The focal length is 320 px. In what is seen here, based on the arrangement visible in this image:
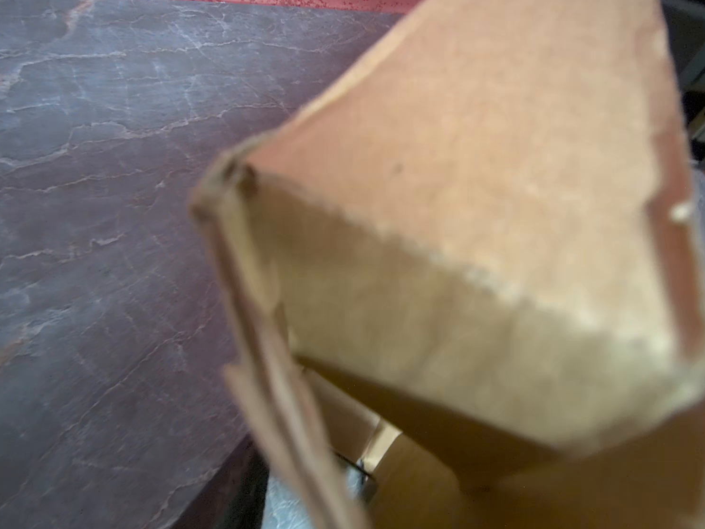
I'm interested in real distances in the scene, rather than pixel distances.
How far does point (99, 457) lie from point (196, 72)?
0.792 feet

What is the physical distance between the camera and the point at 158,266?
184 millimetres

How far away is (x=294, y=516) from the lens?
0.154 meters

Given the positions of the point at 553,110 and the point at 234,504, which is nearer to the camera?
the point at 553,110

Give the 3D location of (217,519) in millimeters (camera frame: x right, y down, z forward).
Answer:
(-26, 47, 65)

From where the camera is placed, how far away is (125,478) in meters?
0.144

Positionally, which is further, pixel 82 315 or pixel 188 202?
pixel 188 202

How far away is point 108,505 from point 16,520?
0.098 feet

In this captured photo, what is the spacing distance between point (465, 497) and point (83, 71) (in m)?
0.312

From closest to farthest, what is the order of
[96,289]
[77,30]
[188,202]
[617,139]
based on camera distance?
[617,139]
[96,289]
[188,202]
[77,30]

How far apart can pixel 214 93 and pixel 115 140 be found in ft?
0.250

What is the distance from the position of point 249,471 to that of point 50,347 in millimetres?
140

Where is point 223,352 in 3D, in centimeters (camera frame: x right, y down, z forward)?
(-6.8, 4.4, 17.5)

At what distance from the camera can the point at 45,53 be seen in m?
0.220

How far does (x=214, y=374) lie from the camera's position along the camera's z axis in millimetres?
170

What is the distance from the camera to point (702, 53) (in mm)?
98

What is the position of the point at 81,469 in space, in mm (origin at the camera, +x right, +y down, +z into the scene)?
(-114, 81, 142)

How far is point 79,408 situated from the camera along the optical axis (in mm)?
150

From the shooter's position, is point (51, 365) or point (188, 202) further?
point (188, 202)

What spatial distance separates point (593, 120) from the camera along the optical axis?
44 mm

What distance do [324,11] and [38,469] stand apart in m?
0.391

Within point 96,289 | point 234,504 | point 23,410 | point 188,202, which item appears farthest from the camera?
point 188,202

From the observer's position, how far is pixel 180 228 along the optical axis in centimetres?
19.7
